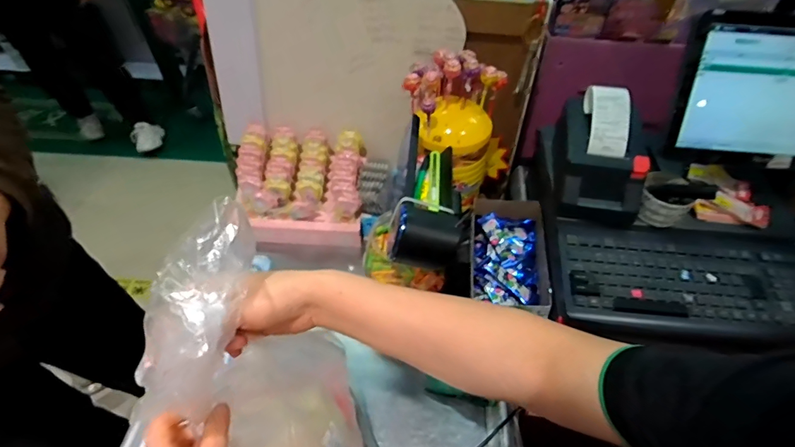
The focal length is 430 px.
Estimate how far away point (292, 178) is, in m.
0.748
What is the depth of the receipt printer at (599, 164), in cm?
68.5
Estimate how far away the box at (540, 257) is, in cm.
75.6
